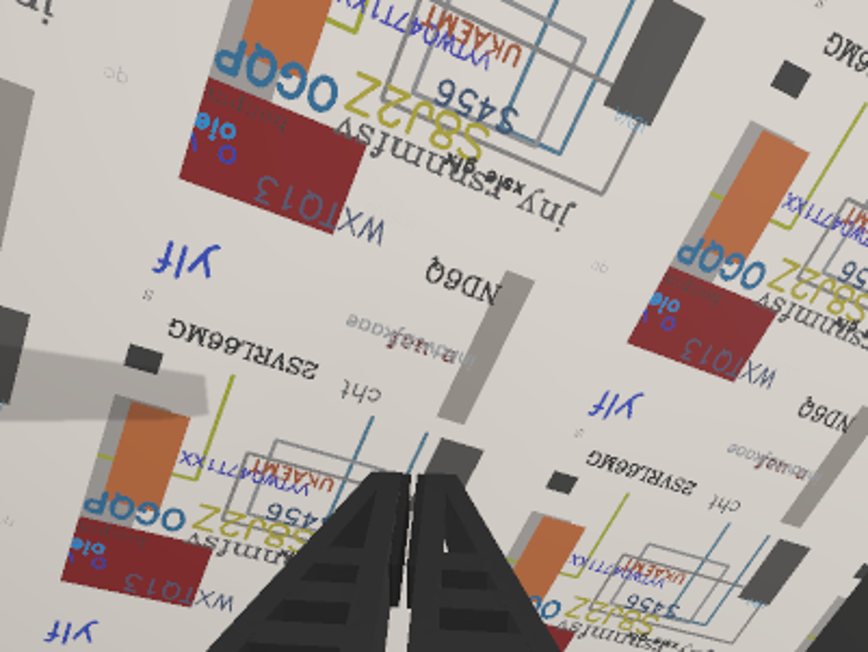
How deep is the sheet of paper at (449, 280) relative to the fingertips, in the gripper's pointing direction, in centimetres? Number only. 2.7
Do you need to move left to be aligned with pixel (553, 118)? no
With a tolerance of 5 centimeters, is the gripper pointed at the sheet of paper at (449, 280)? yes
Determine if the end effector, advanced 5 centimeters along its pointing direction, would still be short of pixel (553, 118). no
